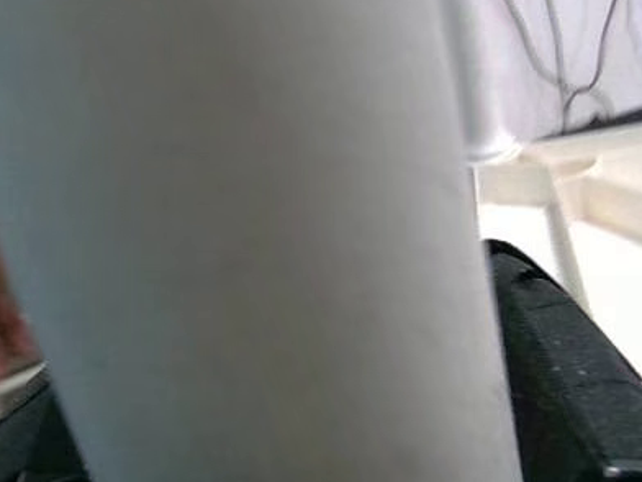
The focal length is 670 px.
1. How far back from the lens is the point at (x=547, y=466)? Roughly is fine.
0.06 meters
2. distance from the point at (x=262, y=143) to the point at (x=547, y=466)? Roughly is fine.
0.04 meters
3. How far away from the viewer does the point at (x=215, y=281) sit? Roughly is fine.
0.06 meters
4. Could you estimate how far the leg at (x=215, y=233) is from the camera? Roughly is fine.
0.05 meters
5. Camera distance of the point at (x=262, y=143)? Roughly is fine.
0.05 meters
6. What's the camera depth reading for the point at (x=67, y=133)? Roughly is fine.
0.05 meters
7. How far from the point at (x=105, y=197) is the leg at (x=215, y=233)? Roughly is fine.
0.01 meters
